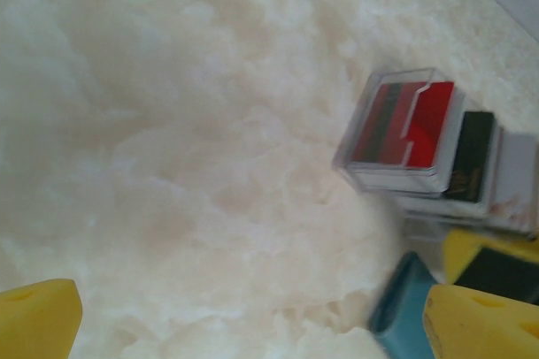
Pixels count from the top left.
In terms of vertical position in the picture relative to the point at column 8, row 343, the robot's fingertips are further up.
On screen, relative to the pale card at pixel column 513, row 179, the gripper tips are lower.
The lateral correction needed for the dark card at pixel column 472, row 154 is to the right.
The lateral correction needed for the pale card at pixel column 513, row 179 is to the right.
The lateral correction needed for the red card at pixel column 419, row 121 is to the right.
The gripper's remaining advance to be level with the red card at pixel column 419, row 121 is 160 mm.
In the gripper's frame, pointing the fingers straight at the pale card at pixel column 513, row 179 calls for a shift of 173 mm right and 32 mm down.
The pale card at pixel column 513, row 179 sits 228 mm from the camera.
